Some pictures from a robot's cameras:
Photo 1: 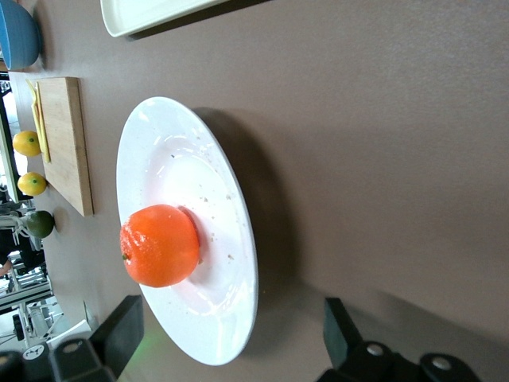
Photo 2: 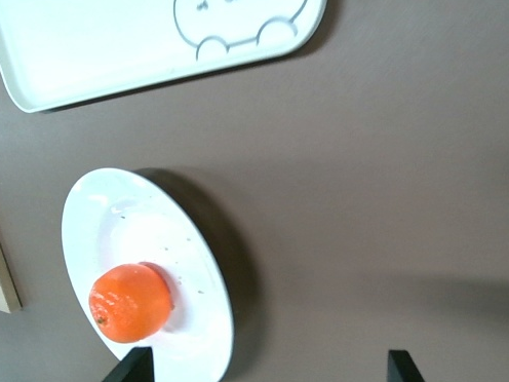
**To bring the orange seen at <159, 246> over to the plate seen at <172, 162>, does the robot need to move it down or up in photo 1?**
up

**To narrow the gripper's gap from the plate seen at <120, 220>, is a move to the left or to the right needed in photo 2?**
left

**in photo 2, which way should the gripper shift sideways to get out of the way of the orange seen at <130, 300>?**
right

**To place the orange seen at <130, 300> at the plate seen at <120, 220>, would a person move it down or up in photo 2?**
up

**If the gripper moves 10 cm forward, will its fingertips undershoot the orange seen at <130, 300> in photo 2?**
yep

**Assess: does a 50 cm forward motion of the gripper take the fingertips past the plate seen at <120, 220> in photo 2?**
yep

